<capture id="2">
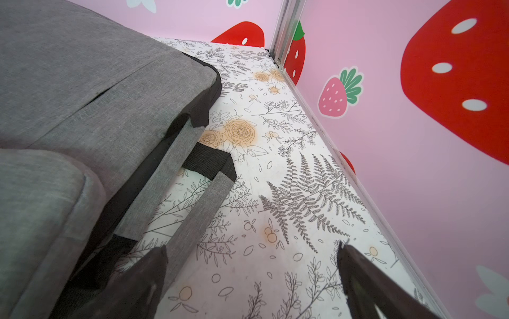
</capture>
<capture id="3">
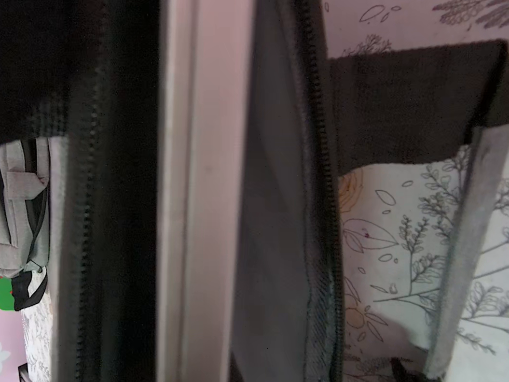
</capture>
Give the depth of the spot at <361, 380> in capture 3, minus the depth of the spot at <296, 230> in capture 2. 27 mm
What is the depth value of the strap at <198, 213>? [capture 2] approx. 152 mm
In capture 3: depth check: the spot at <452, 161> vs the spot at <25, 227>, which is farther the spot at <25, 227>
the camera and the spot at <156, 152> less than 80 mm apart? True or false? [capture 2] false
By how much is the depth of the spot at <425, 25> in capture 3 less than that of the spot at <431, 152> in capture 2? 38 mm
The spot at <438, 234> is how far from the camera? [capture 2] approx. 195 mm
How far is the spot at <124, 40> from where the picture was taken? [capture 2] approx. 217 mm
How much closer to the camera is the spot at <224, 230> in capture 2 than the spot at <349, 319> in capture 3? 41 mm
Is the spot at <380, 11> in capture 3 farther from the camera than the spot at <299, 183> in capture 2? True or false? false
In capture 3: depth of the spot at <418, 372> approx. 183 mm
